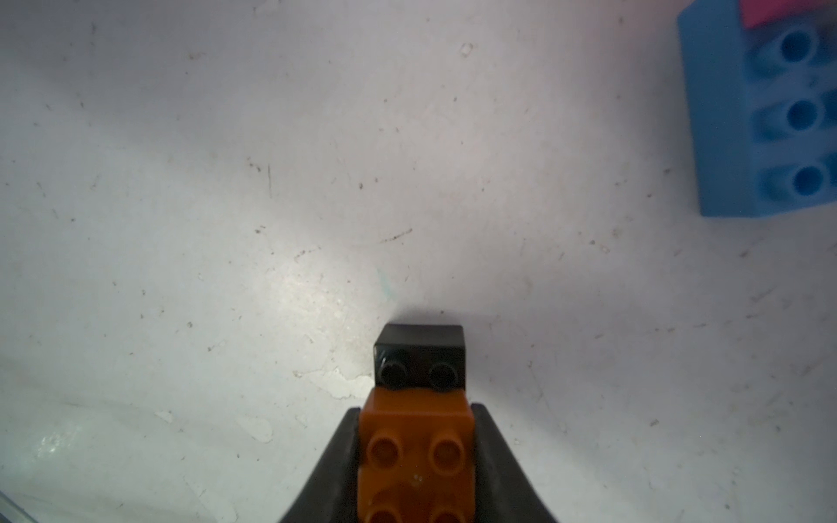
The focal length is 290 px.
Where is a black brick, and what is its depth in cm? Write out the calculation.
Position in the image: (421, 358)
Opposite edges: (373, 356), (465, 358)
Size in pixels = √((465 − 373)² + (358 − 356)²) = 92 px
Real size ≈ 3.0 cm
Depth = focal length × real size / size in pixels = 290 × 3.0 / 92 = 9.5 cm
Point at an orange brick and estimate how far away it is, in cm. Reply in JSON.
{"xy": [416, 457], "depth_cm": 7.9}
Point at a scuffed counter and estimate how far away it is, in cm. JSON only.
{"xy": [226, 181], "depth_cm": 12.1}
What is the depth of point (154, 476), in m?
0.143
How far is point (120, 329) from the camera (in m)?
0.135
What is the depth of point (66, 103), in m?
0.125
